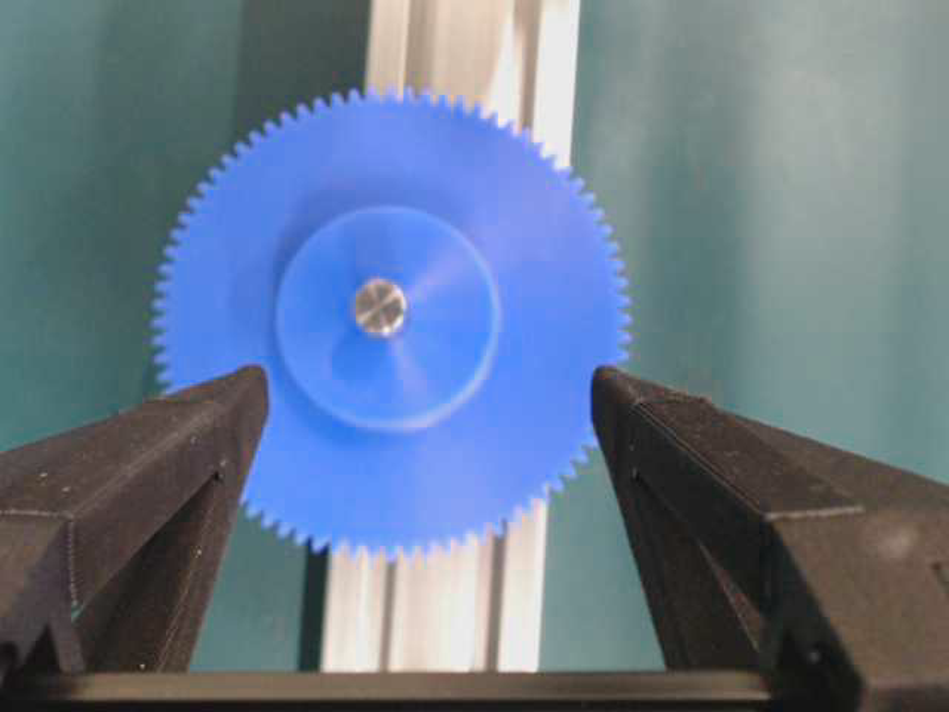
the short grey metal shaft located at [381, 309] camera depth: 20 centimetres
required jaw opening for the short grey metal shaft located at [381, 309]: 1 centimetre
